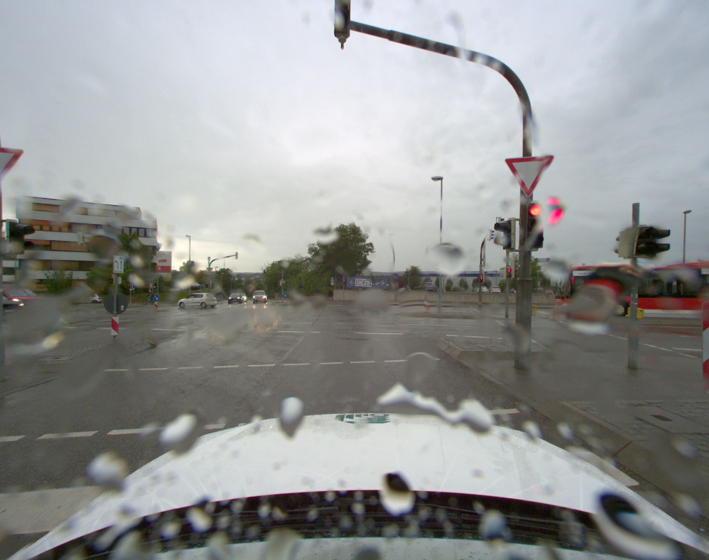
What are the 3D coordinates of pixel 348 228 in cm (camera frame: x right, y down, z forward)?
(-96, -761, 5078)

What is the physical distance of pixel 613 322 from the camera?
3.07m

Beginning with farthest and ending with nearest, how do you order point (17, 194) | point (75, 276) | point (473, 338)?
point (75, 276)
point (473, 338)
point (17, 194)

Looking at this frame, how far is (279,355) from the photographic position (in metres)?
7.81

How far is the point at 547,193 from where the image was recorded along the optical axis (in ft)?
20.2

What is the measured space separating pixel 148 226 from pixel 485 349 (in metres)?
69.3

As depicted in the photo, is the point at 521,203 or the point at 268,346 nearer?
the point at 521,203

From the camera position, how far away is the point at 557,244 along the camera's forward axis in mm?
6146

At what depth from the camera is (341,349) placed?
852 centimetres

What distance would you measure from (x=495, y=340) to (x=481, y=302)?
22.4m

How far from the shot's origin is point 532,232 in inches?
238

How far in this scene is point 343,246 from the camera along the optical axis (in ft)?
154

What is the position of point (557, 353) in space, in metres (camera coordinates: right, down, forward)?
(4.94, 1.77, 8.09)

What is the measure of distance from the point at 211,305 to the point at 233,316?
1457 centimetres

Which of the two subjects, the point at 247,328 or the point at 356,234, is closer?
the point at 247,328

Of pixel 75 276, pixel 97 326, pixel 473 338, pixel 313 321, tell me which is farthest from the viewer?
pixel 75 276

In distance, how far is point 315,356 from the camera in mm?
7737

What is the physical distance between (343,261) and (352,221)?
6240 millimetres

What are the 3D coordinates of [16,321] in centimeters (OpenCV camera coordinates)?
(-1961, 237, 1952)

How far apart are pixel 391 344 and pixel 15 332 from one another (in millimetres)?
15921

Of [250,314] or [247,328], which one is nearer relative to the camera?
[247,328]

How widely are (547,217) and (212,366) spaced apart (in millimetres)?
7066

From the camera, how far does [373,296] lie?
4201cm
